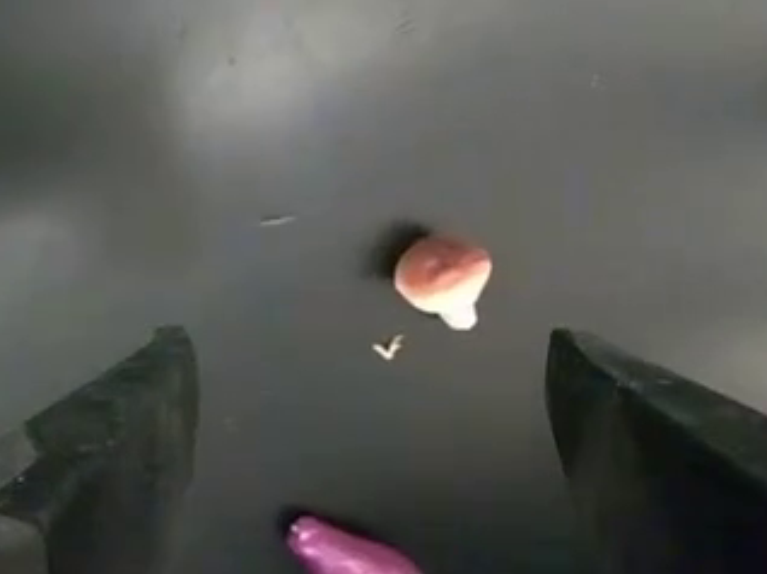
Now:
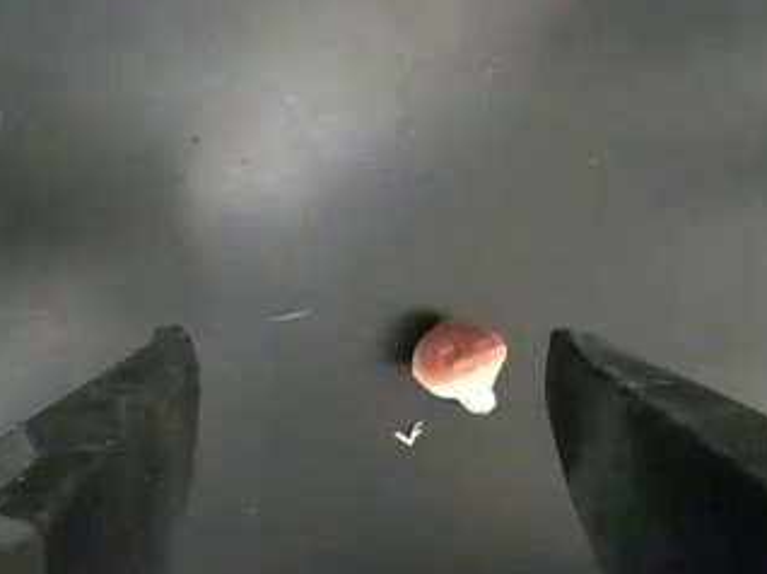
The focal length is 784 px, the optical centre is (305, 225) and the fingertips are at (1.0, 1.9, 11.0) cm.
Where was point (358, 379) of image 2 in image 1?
[340, 292]
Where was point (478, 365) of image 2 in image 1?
[462, 280]
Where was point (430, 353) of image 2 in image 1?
[413, 267]
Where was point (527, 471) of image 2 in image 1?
[502, 388]
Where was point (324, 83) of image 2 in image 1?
out of view
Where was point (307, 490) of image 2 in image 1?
[284, 400]
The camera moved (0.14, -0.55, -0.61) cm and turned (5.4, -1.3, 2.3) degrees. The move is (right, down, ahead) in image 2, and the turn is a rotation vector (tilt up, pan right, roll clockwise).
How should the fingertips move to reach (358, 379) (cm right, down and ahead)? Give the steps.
Match in image 1: (340, 292)
Lens distortion: small
Corrected for the turn = (340, 292) rotated by (-5.4, 1.3, -2.3) degrees = (363, 366)
Disparity in y = 366 - 379 = -13 px
Pixels from centre = 366 - 225 = 141 px
Depth = (focal length × move down - pixels from centre × move ahead) / disparity = (784 × (-0.55) - 141 × (-0.61)) / (-13) = (-431.2 - (-86.01)) / (-13) = -345.19 / (-13) = 26.6 cm
Right of the camera = (x - centre x) × depth / focal length = (358 - 305) × 26.6 / 784 = 1.8 cm
Down from the camera = (y - centre y) × depth / focal length = (379 - 225) × 26.6 / 784 = 5.2 cm
Offset = (right, down, depth) - fingertips = (1.8, 5.2, 26.6) - (1.0, 1.9, 11.0) = (0.8, 3.3, 15.6) cm
Would closing now pinch that exact spot? no
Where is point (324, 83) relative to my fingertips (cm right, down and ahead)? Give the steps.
Match in image 1: out of view, so can't triangulate
Depth by eye ≈ 24.3 cm
Right of the camera = (x - centre x) × depth / focal length = (324 - 305) × 24.3 / 784 = 0.6 cm
Down from the camera = (y - centre y) × depth / focal length = (83 - 225) × 24.3 / 784 = -4.4 cm
Offset = (right, down, depth) - fingertips = (0.6, -4.4, 24.3) - (1.0, 1.9, 11.0) = (-0.4, -6.3, 13.3) cm
Would closing now pinch that exact spot? no
